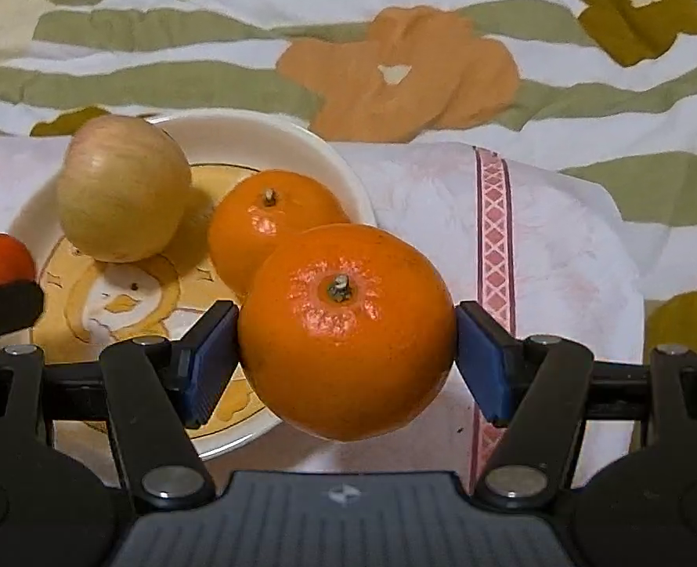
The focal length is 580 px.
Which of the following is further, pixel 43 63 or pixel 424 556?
pixel 43 63

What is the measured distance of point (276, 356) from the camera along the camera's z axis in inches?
4.89

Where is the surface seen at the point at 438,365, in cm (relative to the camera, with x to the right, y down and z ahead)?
(2.0, 1.8, 12.8)

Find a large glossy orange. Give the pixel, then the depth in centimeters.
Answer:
(348, 330), 12.1 centimeters

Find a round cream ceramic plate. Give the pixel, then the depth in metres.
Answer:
(334,161), 0.279 metres

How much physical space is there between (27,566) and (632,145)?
0.584 metres

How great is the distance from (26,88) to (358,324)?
82.6 centimetres

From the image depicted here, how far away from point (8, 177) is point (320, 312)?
0.325 metres

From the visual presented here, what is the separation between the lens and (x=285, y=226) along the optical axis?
23.7 cm

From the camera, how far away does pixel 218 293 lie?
278mm

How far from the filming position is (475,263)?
0.916ft

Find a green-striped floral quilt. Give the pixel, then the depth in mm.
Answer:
(295,5), 713 mm

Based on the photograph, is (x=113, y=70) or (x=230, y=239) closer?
(x=230, y=239)

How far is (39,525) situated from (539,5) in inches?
29.35

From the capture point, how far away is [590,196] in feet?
0.988

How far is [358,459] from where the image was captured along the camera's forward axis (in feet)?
0.768

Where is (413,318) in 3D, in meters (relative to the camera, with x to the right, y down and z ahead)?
(0.014, 0.007, 0.124)

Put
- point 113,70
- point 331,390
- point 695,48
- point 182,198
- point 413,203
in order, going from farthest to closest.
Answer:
point 113,70 → point 695,48 → point 413,203 → point 182,198 → point 331,390

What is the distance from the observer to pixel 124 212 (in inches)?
9.72

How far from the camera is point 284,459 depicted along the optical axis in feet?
0.775
